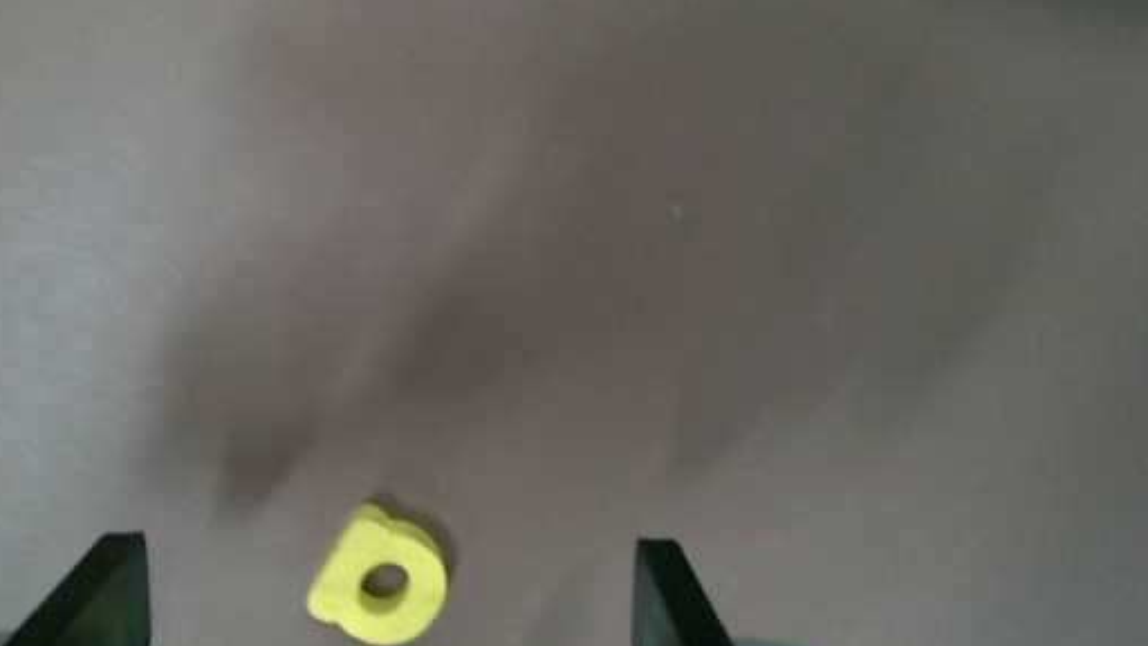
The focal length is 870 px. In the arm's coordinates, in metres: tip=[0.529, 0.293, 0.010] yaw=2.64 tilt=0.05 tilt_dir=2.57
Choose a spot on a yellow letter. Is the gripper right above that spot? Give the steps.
Yellow letter: pixel (382, 575)
Where the gripper would land: (399, 532)
Error right in the image ≈ -0.004 m
Error up in the image ≈ -0.011 m
Image right, in the arm's axes = (cos(yaw), sin(yaw)) = (cos(2.64), sin(2.64)) = (-0.877, 0.481)
Image up, in the arm's axes = (-sin(yaw), cos(yaw)) = (-0.481, -0.877)
Move = error right × image right + error up × image up = -0.004 × (-0.877, 0.481) + (-0.011) × (-0.481, -0.877) = (0.009, 0.008) m
Target = tip + move = (0.529, 0.293) + (0.009, 0.008) = (0.538, 0.301) m
Length of the move = √(0.009² + 0.008²) = 0.012 m
Lined up (within 0.02 m)? 0.012 < 0.02, so yes
